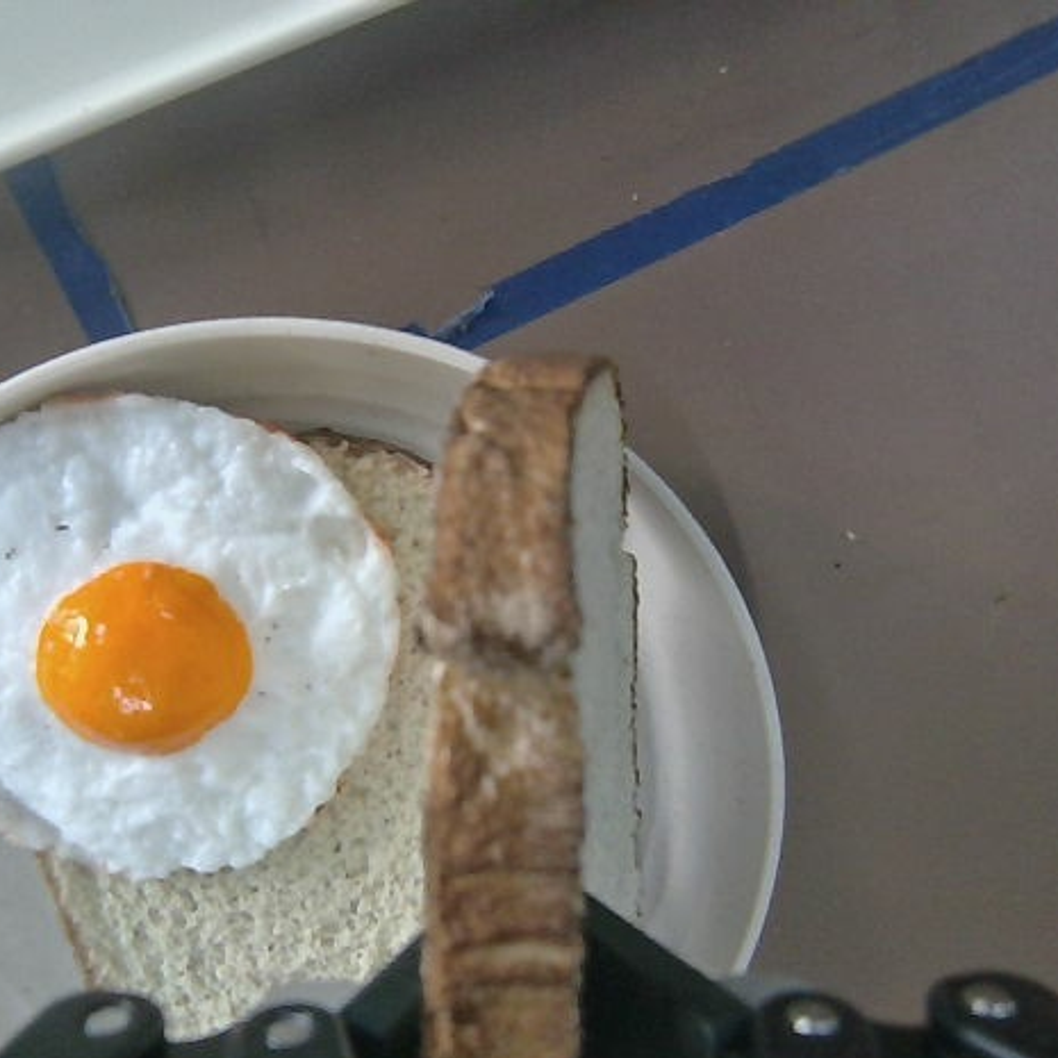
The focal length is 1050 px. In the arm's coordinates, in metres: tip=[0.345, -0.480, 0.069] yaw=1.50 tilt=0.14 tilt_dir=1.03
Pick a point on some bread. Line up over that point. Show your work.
Bread: at (531, 590)
Where the gripper would land: (521, 934)
Error right in the image ≈ -0.008 m
Error up in the image ≈ 0.063 m
Image right, in the arm's axes = (cos(yaw), sin(yaw)) = (cos(1.50), sin(1.50)) = (0.071, 0.997)
Image up, in the arm's axes = (-sin(yaw), cos(yaw)) = (-0.997, 0.071)
Move = error right · image right + error up · image up = -0.008 · (0.071, 0.997) + 0.063 · (-0.997, 0.071) = (-0.063, -0.004) m
Target = tip + move = (0.345, -0.480) + (-0.063, -0.004) = (0.282, -0.484) m
Length of the move = √((-0.063)² + (-0.004)²) = 0.063 m
Lined up to begin with (within 0.02 m)? 0.063 ≥ 0.02, so no
